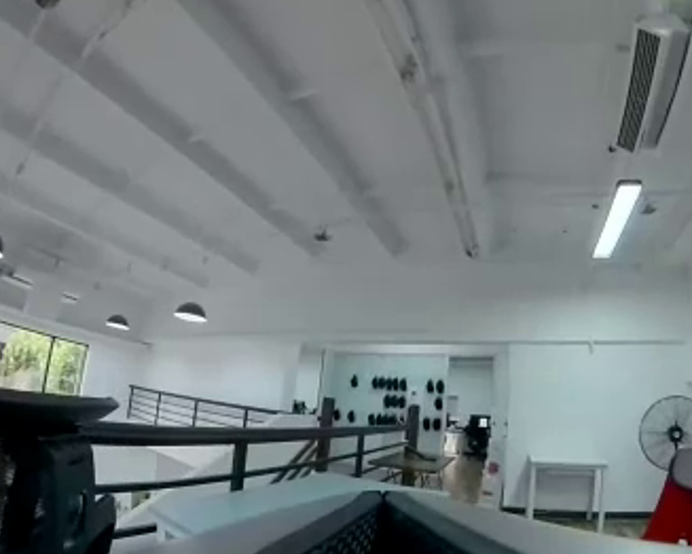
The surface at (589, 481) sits 9.8 feet from the camera.
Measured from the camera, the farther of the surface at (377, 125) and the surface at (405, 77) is the surface at (377, 125).
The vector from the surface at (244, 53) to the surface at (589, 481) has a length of 20.1 feet.
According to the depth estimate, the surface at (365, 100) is 8.9 feet from the camera.
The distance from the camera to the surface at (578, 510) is 9.4 feet.
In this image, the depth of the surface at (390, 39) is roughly 6.9 feet.
